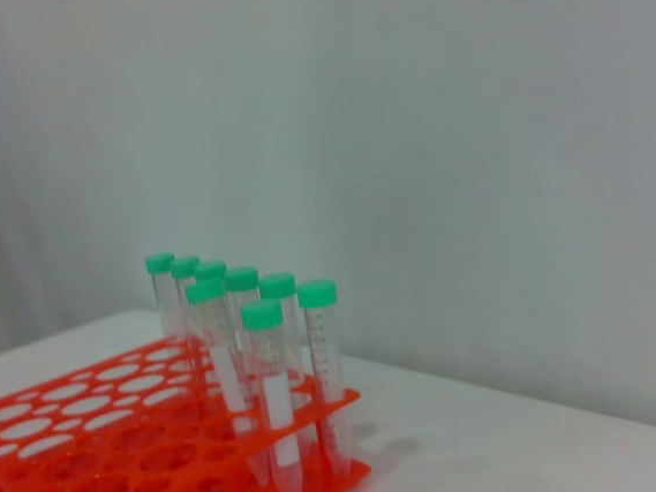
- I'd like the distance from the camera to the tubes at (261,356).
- That's 35.1 cm.
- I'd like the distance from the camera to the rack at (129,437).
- That's 37.7 cm.
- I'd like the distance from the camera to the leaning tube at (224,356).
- That's 39.8 cm.
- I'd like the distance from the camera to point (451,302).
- That's 51.5 cm.
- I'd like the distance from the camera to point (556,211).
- That's 44.3 cm.
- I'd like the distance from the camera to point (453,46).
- That's 46.2 cm.
